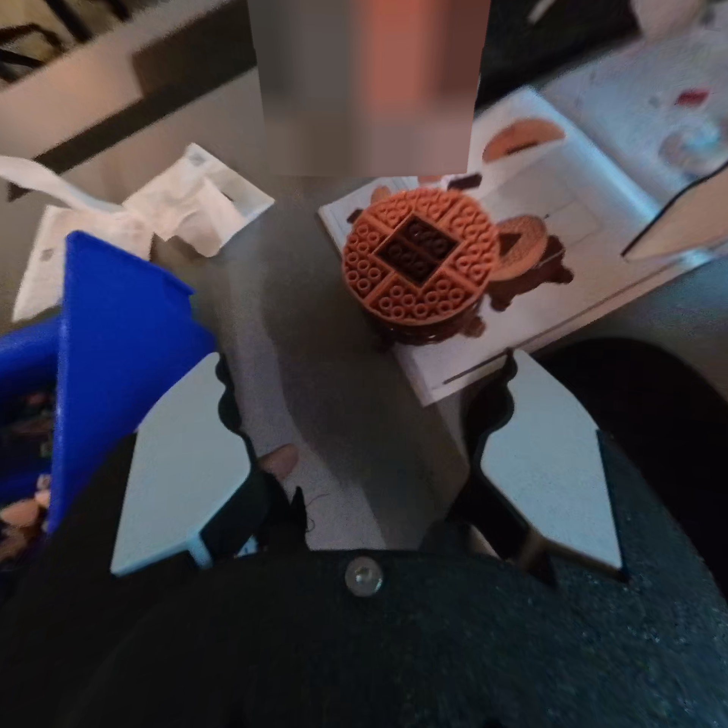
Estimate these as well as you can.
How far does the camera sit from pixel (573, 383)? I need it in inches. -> 6.6 in
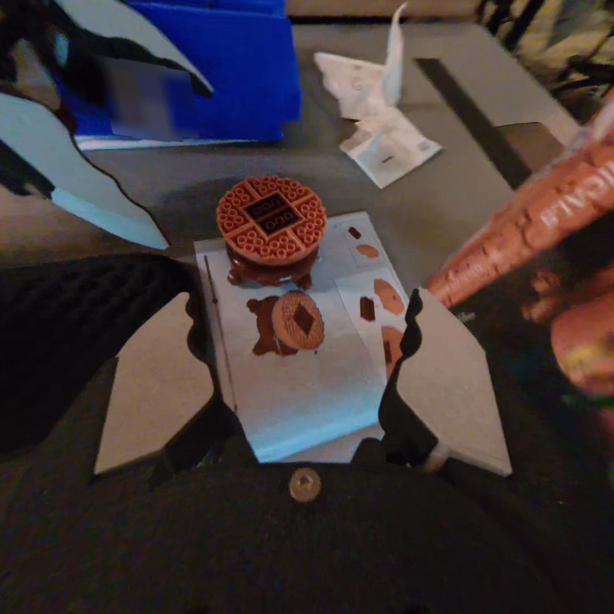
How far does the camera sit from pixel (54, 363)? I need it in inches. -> 6.9 in
